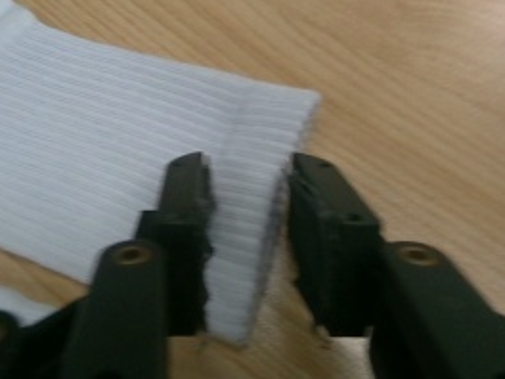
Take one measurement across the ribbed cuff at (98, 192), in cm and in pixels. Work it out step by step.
Real span ≈ 7.2 cm
Opposite edges: (75, 276), (139, 54)
Span in pixels = √((139 − 75)² + (276 − 54)²) = 231 px
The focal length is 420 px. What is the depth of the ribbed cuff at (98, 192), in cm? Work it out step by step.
Distance from the camera = focal length × real span / span in pixels = 420 × 7.2 / 231 = 13.1 cm
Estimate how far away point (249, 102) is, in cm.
10.7
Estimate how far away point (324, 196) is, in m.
0.077
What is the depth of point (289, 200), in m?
0.090
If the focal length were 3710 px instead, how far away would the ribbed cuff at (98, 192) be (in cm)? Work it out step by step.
Distance from the camera = focal length × real span / span in pixels = 3710 × 7.2 / 231 = 115.6 cm
